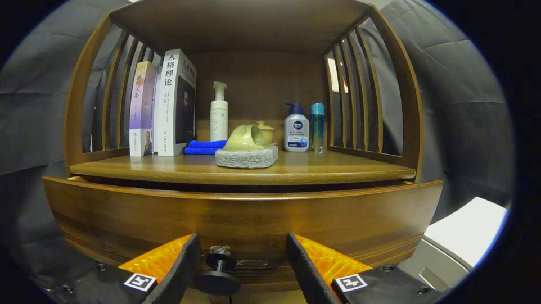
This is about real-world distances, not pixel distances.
From point x=368, y=148 to point x=318, y=62 it is 42.5 centimeters.
The actual distance between point x=239, y=257 and point x=145, y=196 is close to 10.2 centimeters.
Measured from the camera, the closer of point x=379, y=219 and point x=214, y=252 is point x=214, y=252.
A string stretched from point x=258, y=67 to point x=214, y=252 would measure 63.5 centimeters.
As far as I can tell, point x=318, y=62 is 58.6 centimeters from the camera.
The distance between the lens and point x=239, y=257 is 13.5 centimeters.
The depth of point x=145, y=196 is 12.3 centimeters.
The distance between the lens and point x=258, y=67 is 58.4 centimeters.
